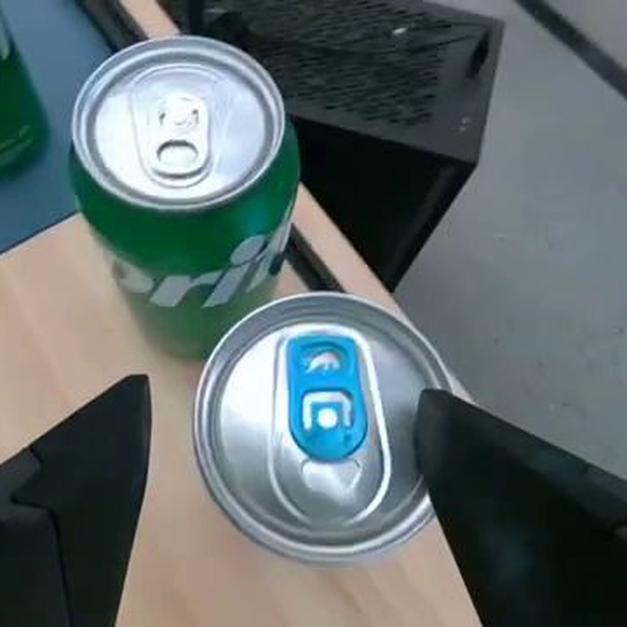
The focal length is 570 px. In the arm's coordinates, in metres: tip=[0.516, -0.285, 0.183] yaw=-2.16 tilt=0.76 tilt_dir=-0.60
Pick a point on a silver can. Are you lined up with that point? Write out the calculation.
Silver can: pixel (323, 427)
Spot straight below the gripper: (301, 424)
Error right in the picture ~ 0.004 m
Error up in the picture ~ -0.001 m
Picture right, in the arm's axes = (cos(yaw), sin(yaw)) = (cos(-2.16), sin(-2.16)) = (-0.556, -0.831)
Picture up, in the arm's axes = (-sin(yaw), cos(yaw)) = (0.831, -0.556)
Move = error right * picture right + error up * picture up = 0.004 * (-0.556, -0.831) + (-0.001) * (0.831, -0.556) = (-0.003, -0.003) m
Target = tip + move = (0.516, -0.285) + (-0.003, -0.003) = (0.513, -0.288) m
Distance to move = sqrt((-0.003)**2 + (-0.003)**2) = 0.004 m
Lined up (within 0.02 m)? 0.004 < 0.02, so yes
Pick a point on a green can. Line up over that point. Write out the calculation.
Green can: pixel (188, 175)
Spot straight below the gripper: (301, 424)
Error right in the picture ~ -0.026 m
Error up in the picture ~ 0.058 m
Picture right, in the arm's axes = (cos(yaw), sin(yaw)) = (cos(-2.16), sin(-2.16)) = (-0.556, -0.831)
Picture up, in the arm's axes = (-sin(yaw), cos(yaw)) = (0.831, -0.556)
Move = error right * picture right + error up * picture up = -0.026 * (-0.556, -0.831) + 0.058 * (0.831, -0.556) = (0.063, -0.011) m
Target = tip + move = (0.516, -0.285) + (0.063, -0.011) = (0.579, -0.296) m
Distance to move = sqrt(0.063**2 + (-0.011)**2) = 0.064 m
Lined up already (within 0.02 m)? 0.064 >= 0.02, so no
